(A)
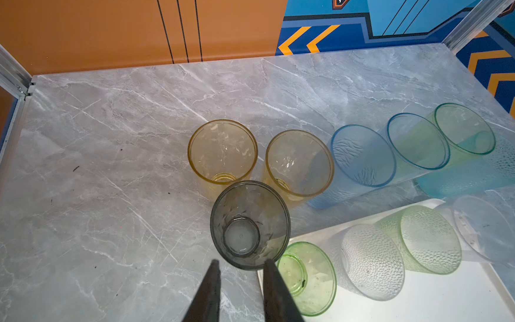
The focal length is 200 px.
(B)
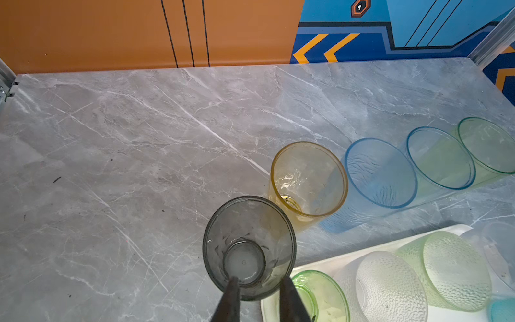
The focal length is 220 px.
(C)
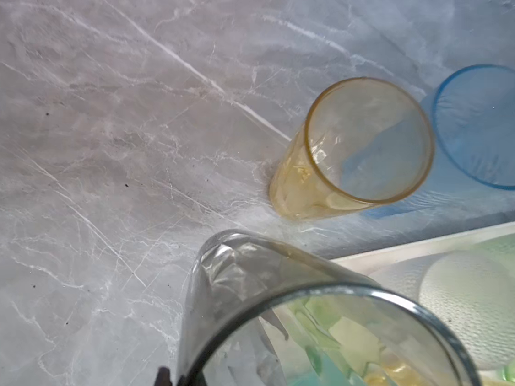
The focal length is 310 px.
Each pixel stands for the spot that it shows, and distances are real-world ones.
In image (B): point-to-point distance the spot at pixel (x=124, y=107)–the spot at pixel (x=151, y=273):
29.0 cm
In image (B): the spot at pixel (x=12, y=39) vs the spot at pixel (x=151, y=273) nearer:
The spot at pixel (x=151, y=273)
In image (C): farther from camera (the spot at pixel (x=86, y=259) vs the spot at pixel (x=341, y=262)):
The spot at pixel (x=341, y=262)
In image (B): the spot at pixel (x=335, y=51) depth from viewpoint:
56.4 cm
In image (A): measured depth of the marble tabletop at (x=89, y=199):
31.5 cm
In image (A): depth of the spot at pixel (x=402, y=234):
26.5 cm
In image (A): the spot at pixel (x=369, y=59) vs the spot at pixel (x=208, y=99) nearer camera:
The spot at pixel (x=208, y=99)
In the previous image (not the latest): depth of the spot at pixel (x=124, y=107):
42.4 cm
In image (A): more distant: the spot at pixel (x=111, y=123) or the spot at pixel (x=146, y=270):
The spot at pixel (x=111, y=123)
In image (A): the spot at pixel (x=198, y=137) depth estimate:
23.9 cm
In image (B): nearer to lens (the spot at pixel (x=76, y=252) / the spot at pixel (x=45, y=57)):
The spot at pixel (x=76, y=252)
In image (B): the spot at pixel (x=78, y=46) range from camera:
44.1 cm
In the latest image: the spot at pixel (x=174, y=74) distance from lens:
36.5 cm
